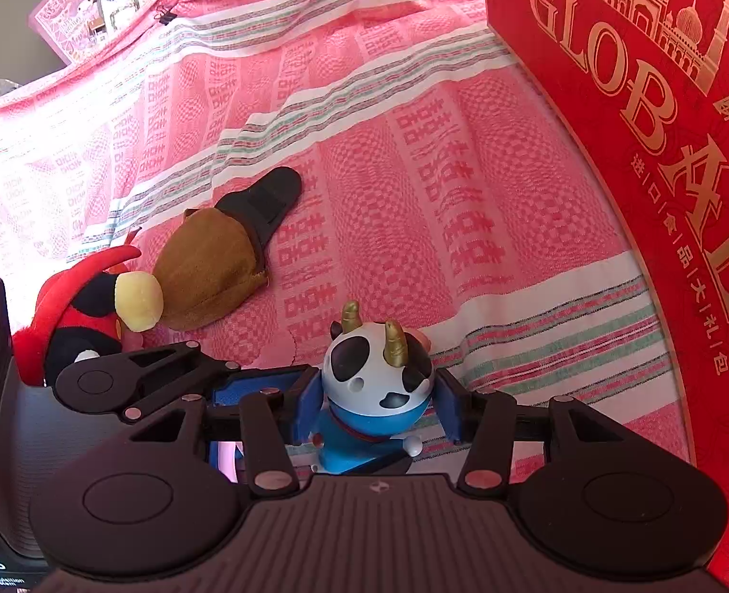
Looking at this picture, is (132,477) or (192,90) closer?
(132,477)

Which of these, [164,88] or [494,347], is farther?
[164,88]

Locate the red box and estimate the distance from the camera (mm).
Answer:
(657,138), 95 mm

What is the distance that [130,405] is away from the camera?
0.123m

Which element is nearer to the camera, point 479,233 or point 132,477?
point 132,477

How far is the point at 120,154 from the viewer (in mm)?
394

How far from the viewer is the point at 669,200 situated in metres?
0.101

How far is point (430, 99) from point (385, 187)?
0.269ft

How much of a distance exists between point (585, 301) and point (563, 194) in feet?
0.207

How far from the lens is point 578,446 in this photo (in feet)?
0.197

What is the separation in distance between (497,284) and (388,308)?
0.197ft

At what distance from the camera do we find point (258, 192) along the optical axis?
10.47 inches

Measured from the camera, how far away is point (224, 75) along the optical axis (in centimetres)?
36.0

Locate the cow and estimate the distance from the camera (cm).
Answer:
(377,377), 11.9 cm

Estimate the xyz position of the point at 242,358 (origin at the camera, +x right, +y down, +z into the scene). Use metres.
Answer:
(-0.080, 0.041, 0.223)

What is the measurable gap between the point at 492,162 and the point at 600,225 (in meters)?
0.076

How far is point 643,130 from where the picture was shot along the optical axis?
103 millimetres

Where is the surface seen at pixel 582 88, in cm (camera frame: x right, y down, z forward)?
(11.2, -10.8, 13.7)

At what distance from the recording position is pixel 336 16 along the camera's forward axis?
0.338 meters
